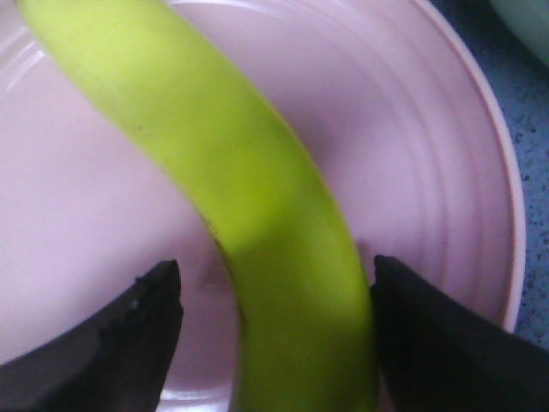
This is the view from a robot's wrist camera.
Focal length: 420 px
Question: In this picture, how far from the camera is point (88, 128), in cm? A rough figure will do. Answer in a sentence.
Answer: From the lens, point (88, 128) is about 14cm away.

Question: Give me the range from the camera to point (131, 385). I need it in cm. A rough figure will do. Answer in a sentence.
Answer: From the viewpoint of this photo, point (131, 385) is 8cm away.

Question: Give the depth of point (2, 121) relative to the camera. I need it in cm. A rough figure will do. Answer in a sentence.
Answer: The estimated depth of point (2, 121) from the camera is 14cm.

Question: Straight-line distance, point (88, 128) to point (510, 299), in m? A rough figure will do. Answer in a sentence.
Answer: The real-world distance between point (88, 128) and point (510, 299) is approximately 0.14m.

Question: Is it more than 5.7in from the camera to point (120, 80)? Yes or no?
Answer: no

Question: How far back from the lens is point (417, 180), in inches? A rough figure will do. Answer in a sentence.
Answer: Relative to the camera, point (417, 180) sits at a depth of 5in.

